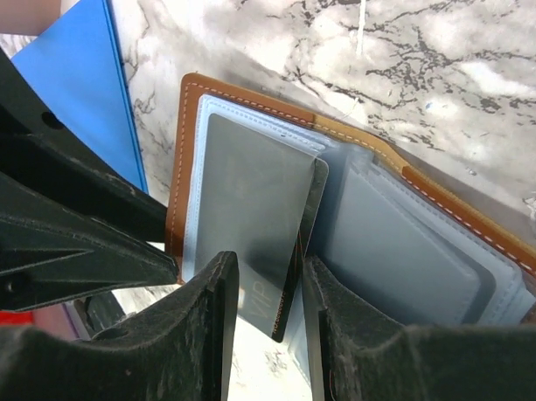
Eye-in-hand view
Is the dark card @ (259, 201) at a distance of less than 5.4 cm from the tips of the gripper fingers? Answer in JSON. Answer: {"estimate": true}
